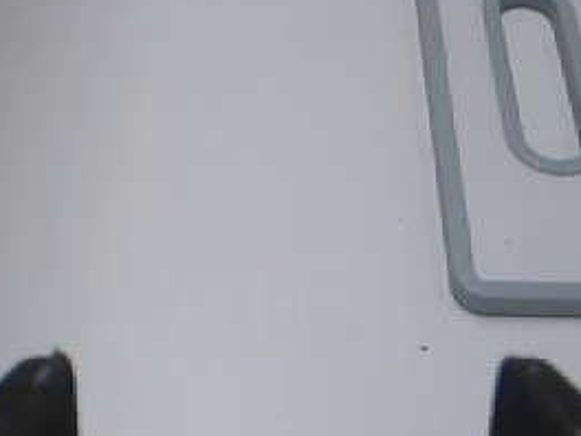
The distance between the lens and the surface at (x=163, y=364) is 0.37 m.
From where the picture was taken, the board at (x=467, y=186) is about 0.42 m away.
The surface at (x=119, y=401) sits 0.37 m from the camera.
